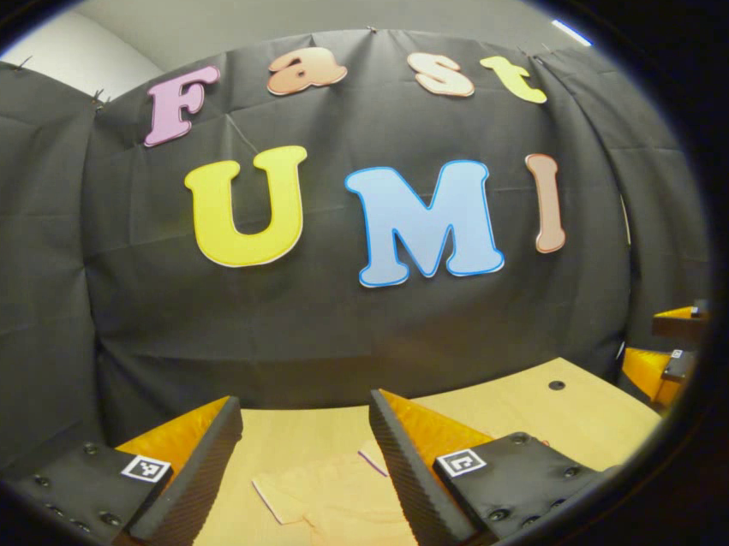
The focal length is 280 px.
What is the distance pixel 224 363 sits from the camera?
62.7 centimetres

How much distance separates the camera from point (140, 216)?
577mm

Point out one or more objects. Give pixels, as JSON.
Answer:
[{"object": "pale orange shirt", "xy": [345, 508]}, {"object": "wooden table", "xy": [525, 410]}]

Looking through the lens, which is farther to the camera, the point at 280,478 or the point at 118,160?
the point at 118,160

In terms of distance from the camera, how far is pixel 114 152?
1.796ft

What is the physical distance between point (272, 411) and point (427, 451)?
2.348 feet

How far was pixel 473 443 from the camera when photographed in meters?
0.08

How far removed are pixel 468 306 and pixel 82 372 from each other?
1.17 m

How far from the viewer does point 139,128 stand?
0.56 m

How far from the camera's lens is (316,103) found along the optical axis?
2.025 feet

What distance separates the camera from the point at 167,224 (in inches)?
23.45

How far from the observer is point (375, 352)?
0.69 m

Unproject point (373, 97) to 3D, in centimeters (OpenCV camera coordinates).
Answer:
(6.0, -54.2, 61.4)

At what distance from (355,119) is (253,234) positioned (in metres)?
0.44

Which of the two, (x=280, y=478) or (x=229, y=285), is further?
(x=229, y=285)

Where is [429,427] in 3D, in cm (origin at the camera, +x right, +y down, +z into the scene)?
(3.3, 7.5, 10.1)

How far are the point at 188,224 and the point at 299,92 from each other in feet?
1.77
